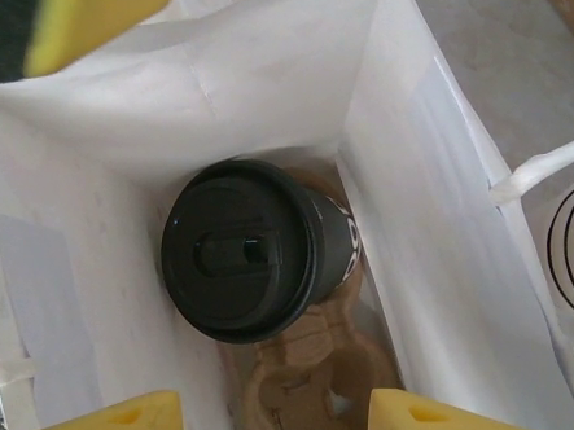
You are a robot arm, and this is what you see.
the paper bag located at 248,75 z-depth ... 165 millimeters.
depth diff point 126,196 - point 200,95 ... 48 millimeters.
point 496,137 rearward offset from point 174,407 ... 292 millimeters.
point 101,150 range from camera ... 186 millimeters.
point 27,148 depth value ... 146 millimeters.
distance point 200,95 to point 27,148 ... 56 millimeters.
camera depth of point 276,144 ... 243 millimeters.
